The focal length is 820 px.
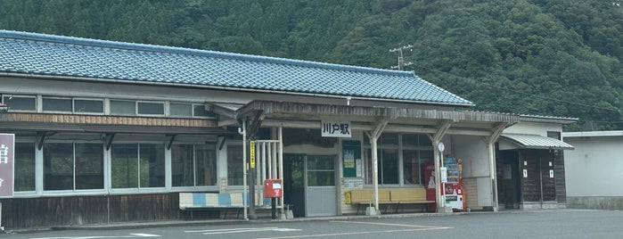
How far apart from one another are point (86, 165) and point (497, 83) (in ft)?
127

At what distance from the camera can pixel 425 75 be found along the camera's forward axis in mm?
55031

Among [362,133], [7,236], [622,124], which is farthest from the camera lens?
[622,124]

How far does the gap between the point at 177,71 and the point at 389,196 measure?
7871 millimetres

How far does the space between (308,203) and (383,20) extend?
37171mm

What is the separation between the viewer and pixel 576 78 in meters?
54.7

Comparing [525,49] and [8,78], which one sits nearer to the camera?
[8,78]

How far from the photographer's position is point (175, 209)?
70.2ft

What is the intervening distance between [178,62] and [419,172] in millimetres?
8962

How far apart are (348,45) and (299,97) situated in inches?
1288

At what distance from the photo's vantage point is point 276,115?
852 inches

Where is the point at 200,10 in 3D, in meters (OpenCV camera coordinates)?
(-8.61, -8.51, 63.84)

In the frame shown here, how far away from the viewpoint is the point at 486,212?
25.6 metres

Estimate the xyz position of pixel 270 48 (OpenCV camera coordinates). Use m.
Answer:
(-2.92, -5.04, 58.28)

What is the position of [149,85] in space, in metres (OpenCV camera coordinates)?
(-4.13, -0.87, 20.84)

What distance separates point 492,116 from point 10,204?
14430 mm

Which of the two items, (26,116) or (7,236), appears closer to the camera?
(7,236)

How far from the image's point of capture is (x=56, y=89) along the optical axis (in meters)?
19.6

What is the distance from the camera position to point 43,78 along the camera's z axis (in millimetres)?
19203

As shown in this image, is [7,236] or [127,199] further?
[127,199]

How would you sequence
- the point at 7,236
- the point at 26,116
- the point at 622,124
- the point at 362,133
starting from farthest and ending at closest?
1. the point at 622,124
2. the point at 362,133
3. the point at 26,116
4. the point at 7,236

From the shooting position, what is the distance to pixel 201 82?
71.3ft

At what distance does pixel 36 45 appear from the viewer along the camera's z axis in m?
21.3
